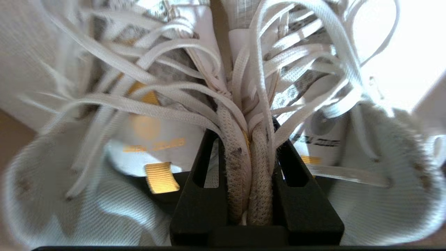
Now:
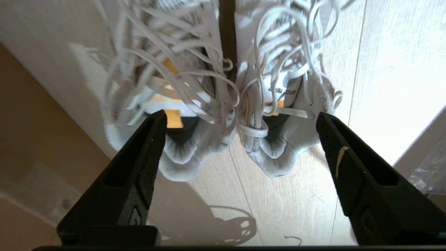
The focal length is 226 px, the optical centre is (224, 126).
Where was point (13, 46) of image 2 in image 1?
out of view
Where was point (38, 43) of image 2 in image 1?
out of view
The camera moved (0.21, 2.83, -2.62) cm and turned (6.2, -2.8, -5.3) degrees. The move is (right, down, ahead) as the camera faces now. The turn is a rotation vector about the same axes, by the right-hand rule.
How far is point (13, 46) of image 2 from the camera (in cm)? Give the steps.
In image 1: out of view, so can't triangulate
Depth: about 22.1 cm
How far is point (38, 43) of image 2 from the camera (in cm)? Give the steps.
In image 1: out of view, so can't triangulate
Depth: about 22.4 cm
